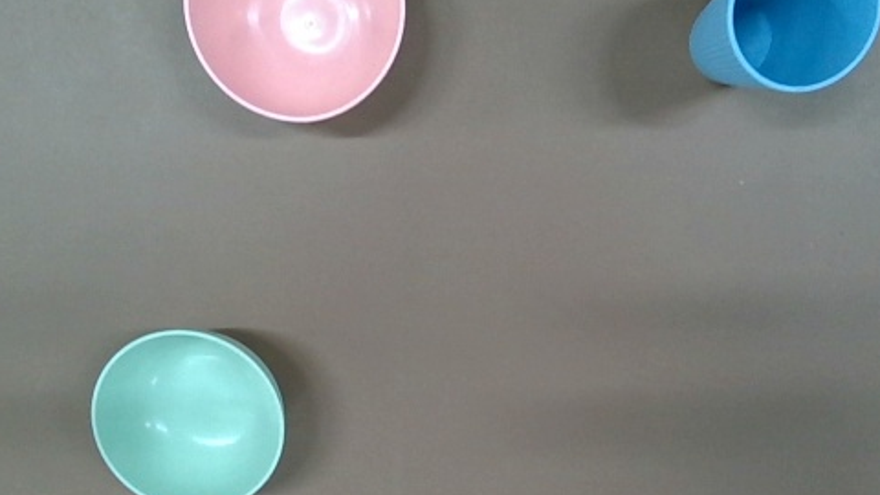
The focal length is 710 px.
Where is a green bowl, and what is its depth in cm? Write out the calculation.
Location: (187, 407)
Edges: (92, 421), (283, 421)
Size in pixels = 283 - 92 = 191 px
Physical size ≈ 13.3 cm
Distance from the camera = focal length · physical size / size in pixels = 710 · 13.3 / 191 = 49.4 cm
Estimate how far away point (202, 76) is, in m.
0.49
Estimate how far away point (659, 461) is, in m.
0.55
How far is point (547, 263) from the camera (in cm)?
51.6
